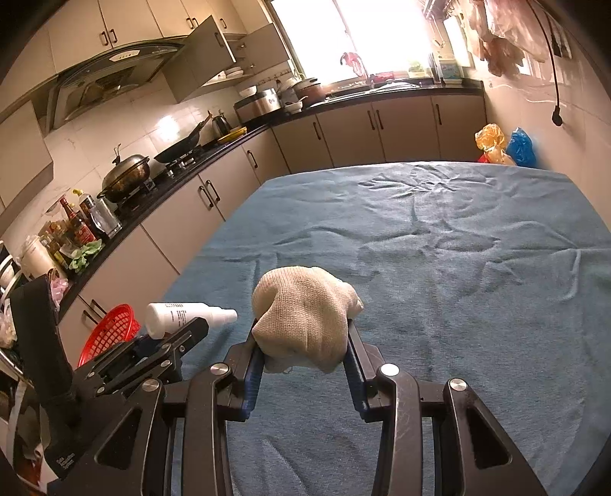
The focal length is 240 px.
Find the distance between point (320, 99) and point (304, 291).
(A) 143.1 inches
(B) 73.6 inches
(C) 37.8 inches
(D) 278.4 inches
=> (B) 73.6 inches
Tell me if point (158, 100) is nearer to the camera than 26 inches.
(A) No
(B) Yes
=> (A) No
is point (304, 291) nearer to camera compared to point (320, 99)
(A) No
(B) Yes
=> (B) Yes
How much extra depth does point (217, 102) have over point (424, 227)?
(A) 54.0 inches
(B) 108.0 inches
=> (A) 54.0 inches
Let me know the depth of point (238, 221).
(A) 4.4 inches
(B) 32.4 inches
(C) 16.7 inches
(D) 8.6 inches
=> (C) 16.7 inches
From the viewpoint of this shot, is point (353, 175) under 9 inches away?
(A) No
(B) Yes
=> (A) No
